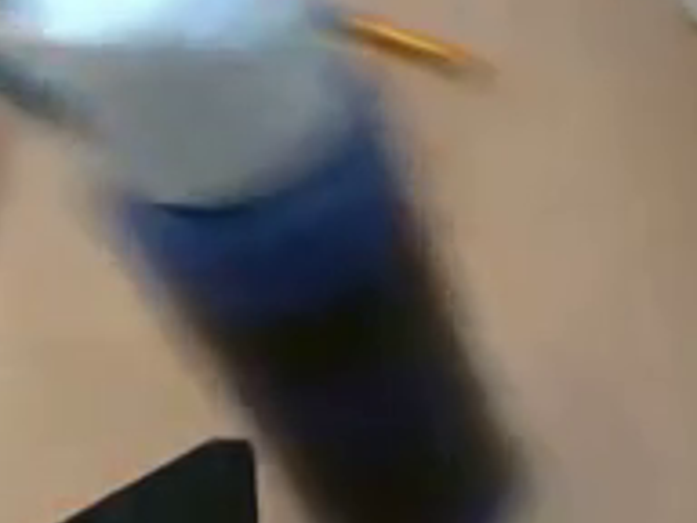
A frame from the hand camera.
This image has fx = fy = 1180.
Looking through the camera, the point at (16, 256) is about 228 millimeters away.
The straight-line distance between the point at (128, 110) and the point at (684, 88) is 116 millimeters.
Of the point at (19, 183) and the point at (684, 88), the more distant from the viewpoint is the point at (19, 183).
